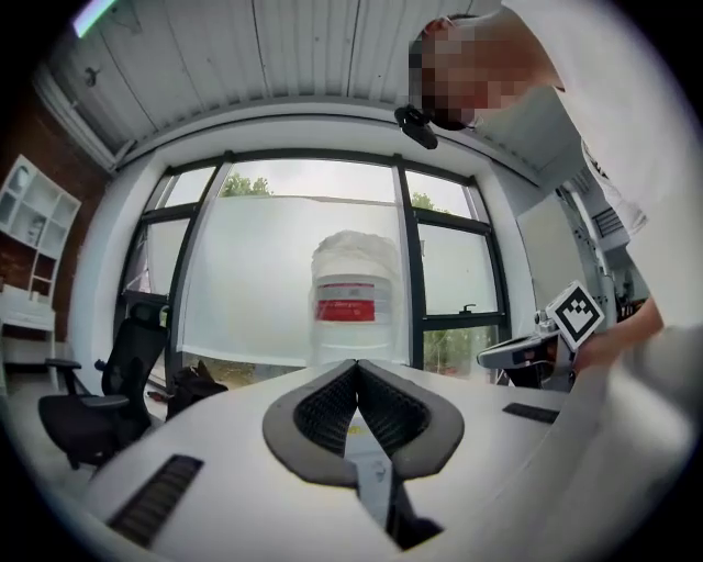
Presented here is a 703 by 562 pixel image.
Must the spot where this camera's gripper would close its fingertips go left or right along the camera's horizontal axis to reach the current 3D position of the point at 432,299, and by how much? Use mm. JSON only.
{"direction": "right", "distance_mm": 560}

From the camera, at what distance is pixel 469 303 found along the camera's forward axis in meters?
1.13

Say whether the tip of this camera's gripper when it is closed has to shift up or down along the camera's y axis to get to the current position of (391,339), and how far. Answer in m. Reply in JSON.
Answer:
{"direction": "down", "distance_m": 0.113}

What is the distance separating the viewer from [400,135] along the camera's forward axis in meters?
1.14

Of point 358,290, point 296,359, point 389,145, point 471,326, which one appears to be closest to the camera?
point 358,290

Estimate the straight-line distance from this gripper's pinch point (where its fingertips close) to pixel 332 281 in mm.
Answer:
355

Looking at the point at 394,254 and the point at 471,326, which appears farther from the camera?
the point at 471,326

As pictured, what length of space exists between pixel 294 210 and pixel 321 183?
1.109 feet

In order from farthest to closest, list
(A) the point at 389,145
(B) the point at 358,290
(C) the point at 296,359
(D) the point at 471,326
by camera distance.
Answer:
(A) the point at 389,145, (D) the point at 471,326, (C) the point at 296,359, (B) the point at 358,290

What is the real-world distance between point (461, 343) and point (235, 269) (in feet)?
5.80

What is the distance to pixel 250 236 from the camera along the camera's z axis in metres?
1.09

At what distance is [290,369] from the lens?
93.5 centimetres

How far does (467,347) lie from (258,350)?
59.80 inches

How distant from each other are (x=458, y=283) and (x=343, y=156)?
1.50m

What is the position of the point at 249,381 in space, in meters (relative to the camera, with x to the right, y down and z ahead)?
(-0.662, 0.651, 0.888)

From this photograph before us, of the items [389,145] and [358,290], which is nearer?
[358,290]

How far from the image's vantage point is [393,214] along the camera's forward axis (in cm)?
125.9

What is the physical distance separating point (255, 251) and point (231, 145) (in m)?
1.22

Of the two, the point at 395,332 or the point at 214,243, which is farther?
the point at 214,243

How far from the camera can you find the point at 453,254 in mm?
1197

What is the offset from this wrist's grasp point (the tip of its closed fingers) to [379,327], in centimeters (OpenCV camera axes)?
(6.8, 7.0, 32.5)

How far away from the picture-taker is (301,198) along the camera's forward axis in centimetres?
120.5

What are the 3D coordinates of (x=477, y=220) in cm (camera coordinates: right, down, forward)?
(129.4, -63.9, 140.8)

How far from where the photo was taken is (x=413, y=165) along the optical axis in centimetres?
139.7

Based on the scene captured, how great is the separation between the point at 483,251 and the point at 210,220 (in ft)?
7.82

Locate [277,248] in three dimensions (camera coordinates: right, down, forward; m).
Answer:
(-0.518, -0.235, 1.092)

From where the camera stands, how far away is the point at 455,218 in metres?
1.25
